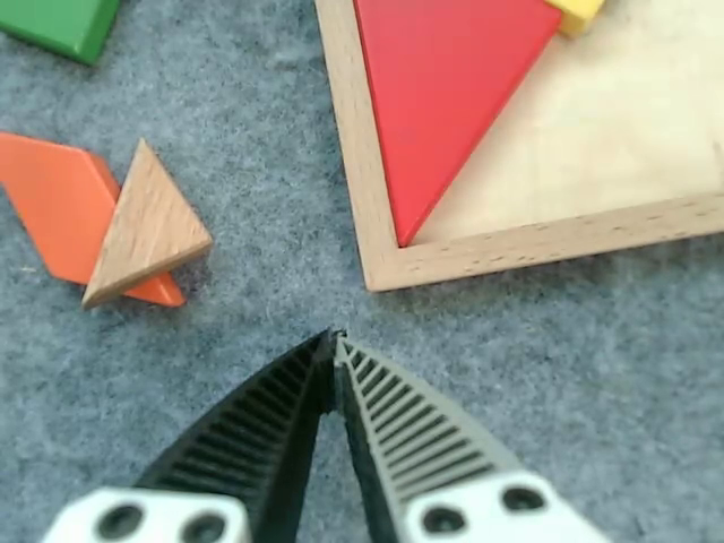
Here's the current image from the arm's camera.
the spot at pixel x=535, y=103 z distance from camera	13.0 cm
far object the spot at pixel x=35, y=428 vs the spot at pixel x=436, y=138	the spot at pixel x=35, y=428
the spot at pixel x=267, y=316 distance from viewpoint	13.8 cm
less depth (the spot at pixel x=290, y=337 vs the spot at pixel x=406, y=497)	the spot at pixel x=406, y=497
